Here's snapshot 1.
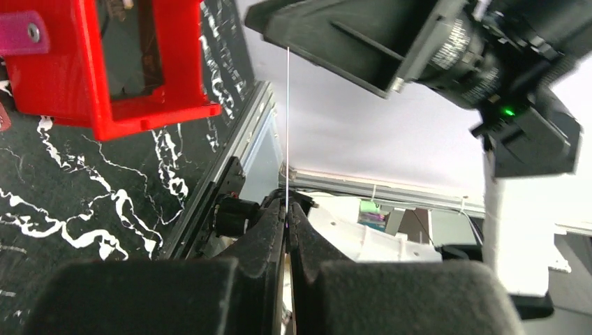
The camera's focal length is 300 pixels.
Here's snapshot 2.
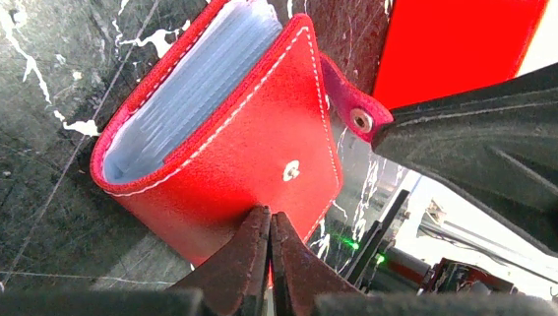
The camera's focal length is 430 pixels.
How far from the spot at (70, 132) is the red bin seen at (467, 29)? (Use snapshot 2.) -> around 216 millimeters
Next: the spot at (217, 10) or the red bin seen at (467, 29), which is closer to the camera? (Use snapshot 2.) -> the spot at (217, 10)
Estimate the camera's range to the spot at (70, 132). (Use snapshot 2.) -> around 102 millimeters
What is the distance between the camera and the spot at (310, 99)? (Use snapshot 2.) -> around 139 millimeters
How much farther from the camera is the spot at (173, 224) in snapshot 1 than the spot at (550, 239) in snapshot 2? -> 228 millimeters
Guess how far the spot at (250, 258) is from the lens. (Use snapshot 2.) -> around 96 millimeters
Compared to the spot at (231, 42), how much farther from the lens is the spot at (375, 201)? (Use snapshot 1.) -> around 318 millimeters
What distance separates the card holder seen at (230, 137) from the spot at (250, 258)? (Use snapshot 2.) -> around 32 millimeters
